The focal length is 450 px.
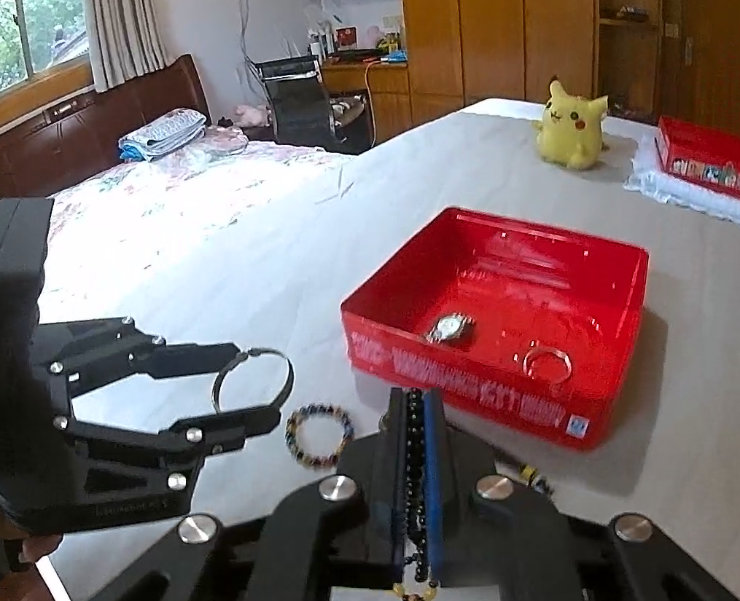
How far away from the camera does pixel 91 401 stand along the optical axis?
428mm

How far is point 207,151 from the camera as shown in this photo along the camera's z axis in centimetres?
219.1

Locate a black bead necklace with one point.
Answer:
(413, 449)

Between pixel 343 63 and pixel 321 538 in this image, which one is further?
pixel 343 63

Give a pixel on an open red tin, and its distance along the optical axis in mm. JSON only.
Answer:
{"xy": [558, 420], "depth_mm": 309}

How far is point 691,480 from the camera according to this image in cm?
26.5

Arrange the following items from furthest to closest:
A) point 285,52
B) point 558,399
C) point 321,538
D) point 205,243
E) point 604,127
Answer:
point 285,52 > point 604,127 > point 205,243 > point 558,399 > point 321,538

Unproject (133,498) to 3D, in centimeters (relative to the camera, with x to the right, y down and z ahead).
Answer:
(-9.0, 7.3, 13.9)

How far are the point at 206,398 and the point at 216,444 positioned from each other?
0.254 metres

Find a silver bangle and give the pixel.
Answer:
[252,376]

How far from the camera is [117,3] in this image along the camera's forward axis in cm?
185.5

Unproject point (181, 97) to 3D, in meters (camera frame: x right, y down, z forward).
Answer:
(-1.212, -1.255, 2.430)

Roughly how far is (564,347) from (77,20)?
9.561ft

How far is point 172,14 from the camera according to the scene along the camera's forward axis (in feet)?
7.259

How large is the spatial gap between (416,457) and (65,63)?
2837 mm

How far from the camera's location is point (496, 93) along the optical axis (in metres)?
2.152

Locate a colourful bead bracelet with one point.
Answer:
[319, 434]

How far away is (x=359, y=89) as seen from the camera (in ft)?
8.624

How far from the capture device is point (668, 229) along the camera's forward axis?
55.6 cm

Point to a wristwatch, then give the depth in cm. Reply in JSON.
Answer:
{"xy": [450, 329], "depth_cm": 42.8}

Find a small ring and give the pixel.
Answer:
(547, 363)

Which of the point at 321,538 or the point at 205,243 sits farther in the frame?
the point at 205,243

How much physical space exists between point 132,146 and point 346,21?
1.954m
